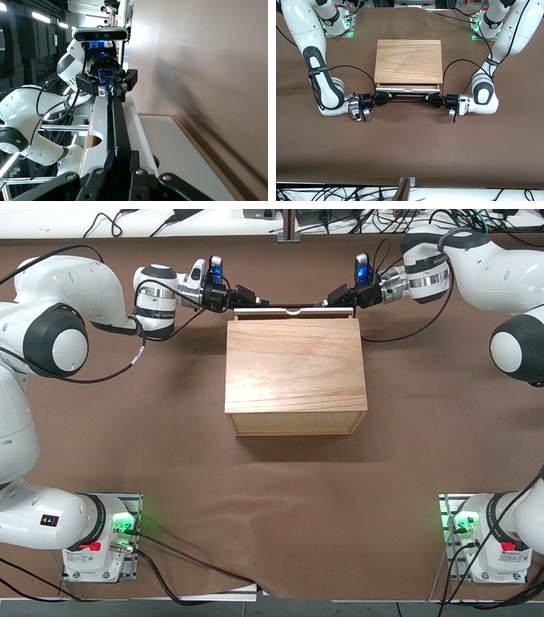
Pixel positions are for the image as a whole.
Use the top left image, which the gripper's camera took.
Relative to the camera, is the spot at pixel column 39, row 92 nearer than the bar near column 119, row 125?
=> No
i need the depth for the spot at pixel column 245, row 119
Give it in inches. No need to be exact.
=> Close to 8 inches.
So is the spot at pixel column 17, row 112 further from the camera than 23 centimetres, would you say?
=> Yes
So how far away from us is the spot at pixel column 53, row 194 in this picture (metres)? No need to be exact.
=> Depth: 0.09 metres.
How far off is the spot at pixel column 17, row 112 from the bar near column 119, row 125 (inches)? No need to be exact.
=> About 18 inches.
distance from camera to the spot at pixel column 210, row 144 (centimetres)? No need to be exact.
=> About 27 centimetres from the camera.
